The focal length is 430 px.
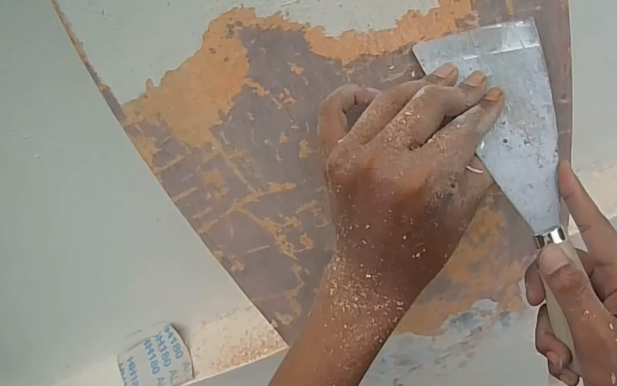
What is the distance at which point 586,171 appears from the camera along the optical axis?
361 mm

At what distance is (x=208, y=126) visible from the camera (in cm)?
24.1

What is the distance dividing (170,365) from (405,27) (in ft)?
1.237

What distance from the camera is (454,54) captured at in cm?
21.8

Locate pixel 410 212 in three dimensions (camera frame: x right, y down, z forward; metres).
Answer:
(0.044, 0.008, 0.182)

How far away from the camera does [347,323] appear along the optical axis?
232 mm

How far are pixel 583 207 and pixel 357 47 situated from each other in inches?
5.76

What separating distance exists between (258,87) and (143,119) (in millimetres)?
69

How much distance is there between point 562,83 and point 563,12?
50 mm

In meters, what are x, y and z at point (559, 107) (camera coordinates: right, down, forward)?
(0.164, -0.063, 0.249)

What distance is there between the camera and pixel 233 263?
0.303 metres

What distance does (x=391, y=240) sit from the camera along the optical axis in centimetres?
19.6

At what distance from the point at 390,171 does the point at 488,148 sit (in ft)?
0.224

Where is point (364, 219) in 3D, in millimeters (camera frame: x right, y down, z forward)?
(26, 12, 200)

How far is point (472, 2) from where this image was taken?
0.683 feet

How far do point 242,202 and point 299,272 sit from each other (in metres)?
0.075

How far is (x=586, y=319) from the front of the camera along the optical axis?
16.1cm

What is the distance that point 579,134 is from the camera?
33.4 centimetres
